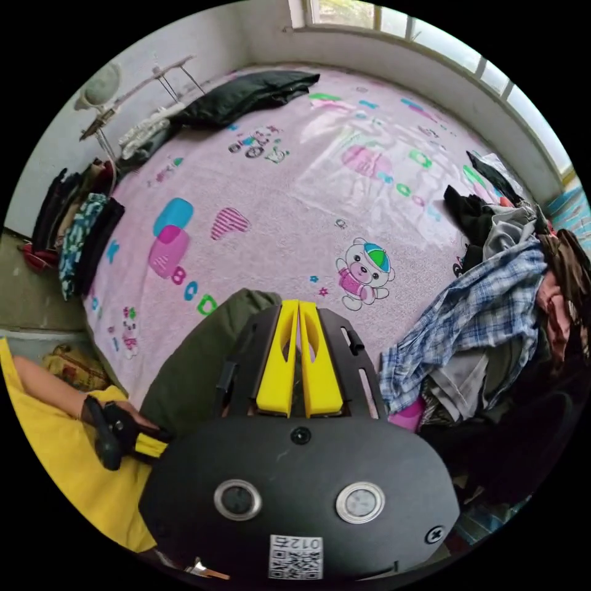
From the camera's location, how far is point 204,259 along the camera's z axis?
34.0 cm

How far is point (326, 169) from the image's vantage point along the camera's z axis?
35.0cm

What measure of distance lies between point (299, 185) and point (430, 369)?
47.6 cm

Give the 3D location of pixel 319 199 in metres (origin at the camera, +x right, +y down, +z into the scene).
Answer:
(0.050, -0.225, 0.341)

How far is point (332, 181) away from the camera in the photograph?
1.132 feet

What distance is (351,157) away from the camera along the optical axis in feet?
1.157

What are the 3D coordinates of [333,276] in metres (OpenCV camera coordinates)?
(0.069, -0.047, 0.319)

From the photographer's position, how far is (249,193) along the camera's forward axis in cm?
35.3

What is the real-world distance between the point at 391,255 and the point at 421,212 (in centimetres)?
16.5

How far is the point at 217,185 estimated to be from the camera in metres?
0.364

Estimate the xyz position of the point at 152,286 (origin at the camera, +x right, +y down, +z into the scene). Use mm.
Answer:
(-364, -37, 344)

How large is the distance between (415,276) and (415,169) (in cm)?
34.5

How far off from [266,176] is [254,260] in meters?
0.225

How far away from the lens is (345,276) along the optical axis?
31.8 cm

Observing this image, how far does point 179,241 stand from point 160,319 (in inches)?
7.59

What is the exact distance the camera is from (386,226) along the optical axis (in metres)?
0.327

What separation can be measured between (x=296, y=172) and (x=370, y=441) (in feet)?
1.559

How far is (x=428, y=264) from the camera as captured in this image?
12.32 inches
